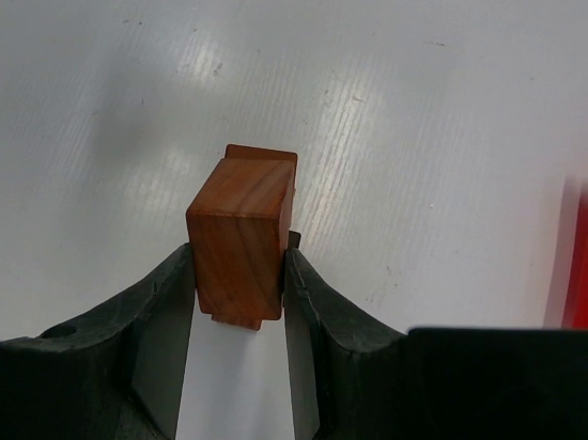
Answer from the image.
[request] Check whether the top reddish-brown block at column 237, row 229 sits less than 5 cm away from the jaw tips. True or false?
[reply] True.
